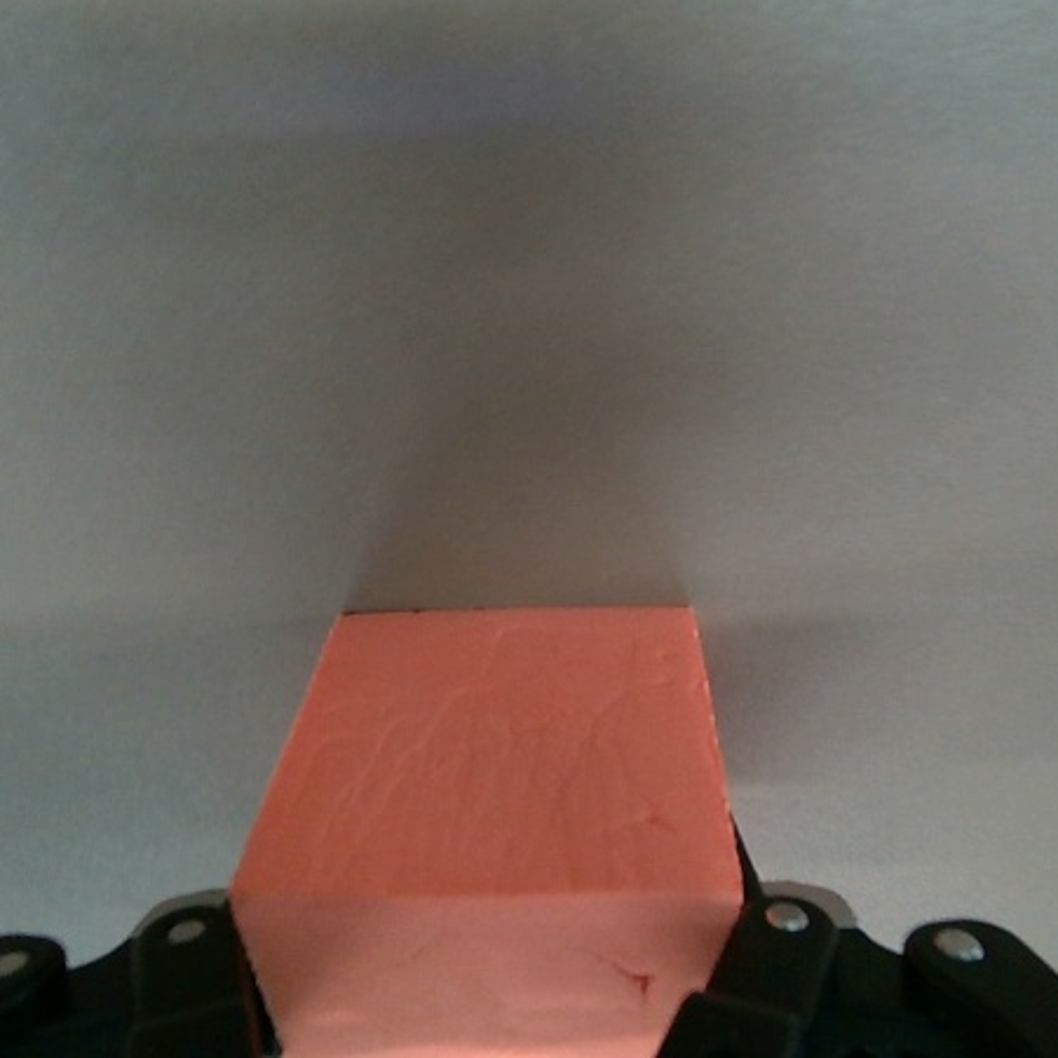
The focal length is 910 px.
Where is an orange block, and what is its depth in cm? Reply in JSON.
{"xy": [489, 869], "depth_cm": 11.0}
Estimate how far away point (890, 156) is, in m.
0.13
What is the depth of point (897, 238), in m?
0.13
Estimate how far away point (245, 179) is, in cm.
13.1
